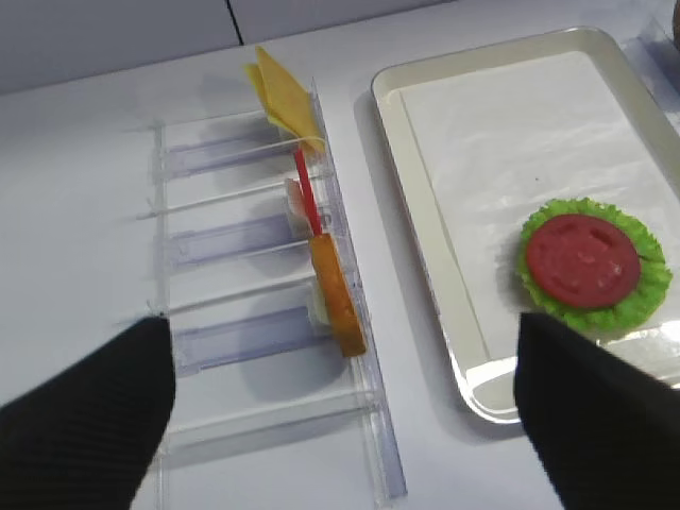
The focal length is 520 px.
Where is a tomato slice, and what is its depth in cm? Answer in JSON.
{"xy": [581, 259], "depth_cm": 41.4}
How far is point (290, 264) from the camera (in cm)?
47.2
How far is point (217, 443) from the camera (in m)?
0.401
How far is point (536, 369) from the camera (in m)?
0.108
